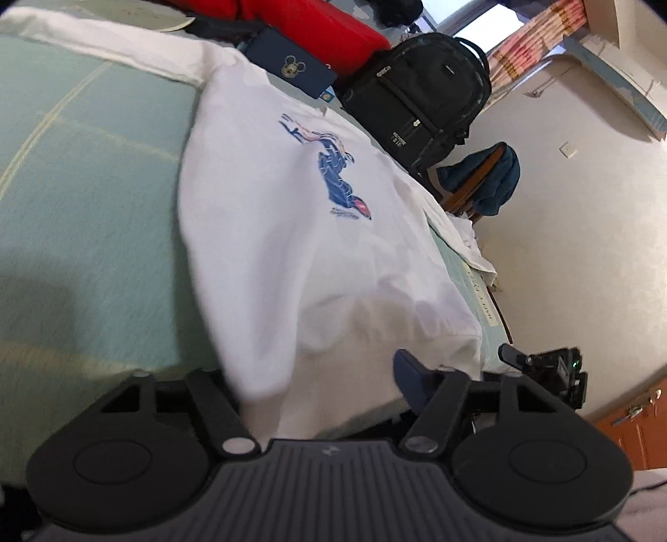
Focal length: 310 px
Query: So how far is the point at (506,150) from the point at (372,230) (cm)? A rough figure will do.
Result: about 129 cm
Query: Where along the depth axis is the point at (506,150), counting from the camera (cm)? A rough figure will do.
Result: about 119 cm
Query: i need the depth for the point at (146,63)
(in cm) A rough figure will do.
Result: about 21 cm
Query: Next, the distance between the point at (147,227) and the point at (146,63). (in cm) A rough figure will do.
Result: about 22 cm
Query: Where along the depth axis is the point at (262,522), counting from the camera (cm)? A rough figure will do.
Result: about 4 cm
